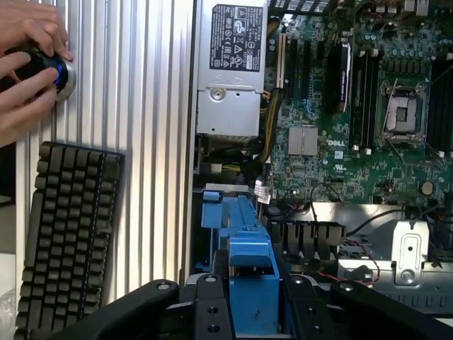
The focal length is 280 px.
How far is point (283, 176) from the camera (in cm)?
43.4
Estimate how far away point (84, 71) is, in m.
0.440
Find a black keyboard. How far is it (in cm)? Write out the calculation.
Position in the image: (78, 178)
Edges: (27, 239), (107, 251)
Span in pixels = √((107 - 27)² + (251 - 239)²) = 81 px
Actual span ≈ 12.0 cm
Distance = focal length × actual span / span in pixels = 280 × 12.0 / 81 = 41.5 cm
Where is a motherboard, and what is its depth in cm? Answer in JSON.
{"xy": [365, 124], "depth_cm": 41.8}
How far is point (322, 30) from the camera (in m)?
0.425
